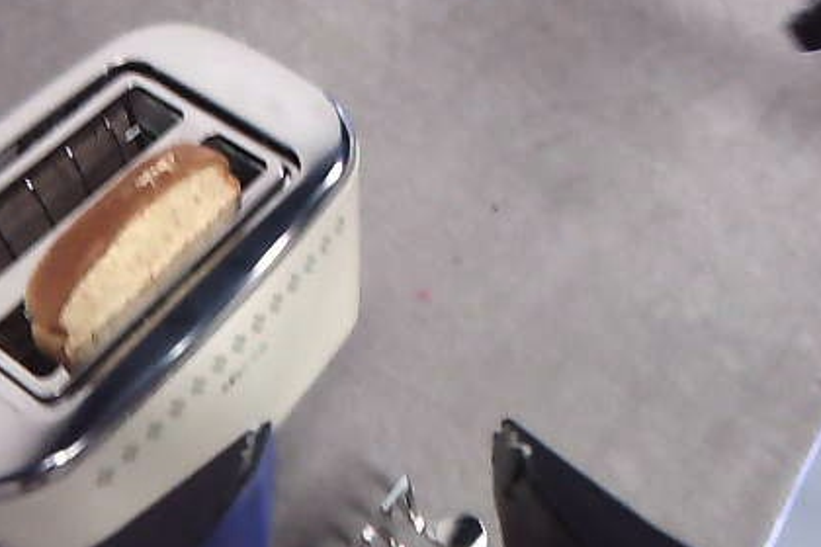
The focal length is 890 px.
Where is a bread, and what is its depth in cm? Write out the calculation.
Pixel: (171, 204)
Endpoints: (33, 336), (223, 158)
Size in the image = sqrt((223 - 33)**2 + (336 - 158)**2) = 260 px
Physical size ~ 10.5 cm
Depth = focal length * physical size / size in the image = 890 * 10.5 / 260 = 35.9 cm
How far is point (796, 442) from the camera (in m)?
0.542
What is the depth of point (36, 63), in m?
0.700
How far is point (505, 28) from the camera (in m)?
0.736
